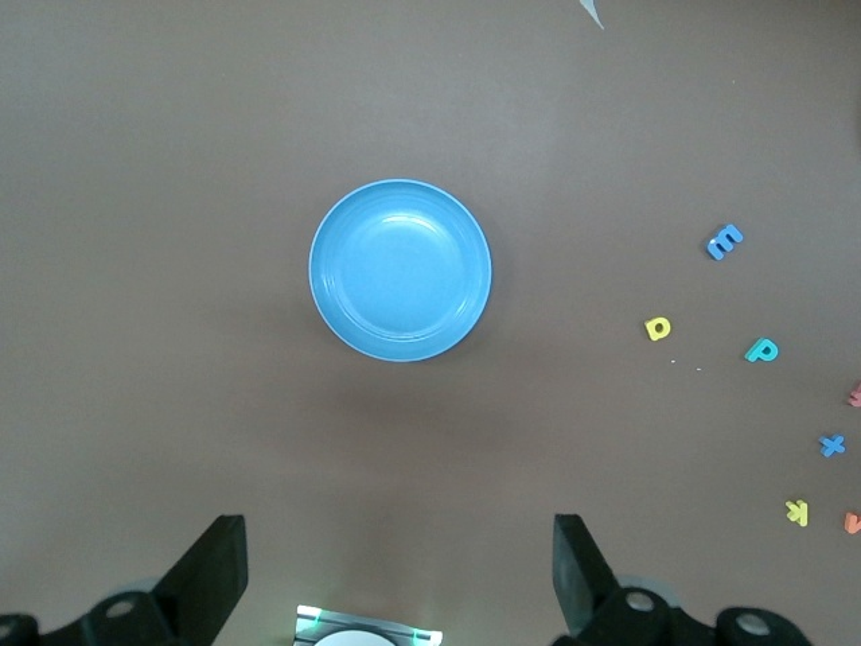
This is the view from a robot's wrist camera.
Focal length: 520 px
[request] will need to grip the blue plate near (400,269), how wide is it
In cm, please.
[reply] The physical width of the blue plate near (400,269) comes out to 19.7 centimetres.
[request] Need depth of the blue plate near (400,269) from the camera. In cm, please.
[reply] The camera depth at the blue plate near (400,269) is 57.9 centimetres.
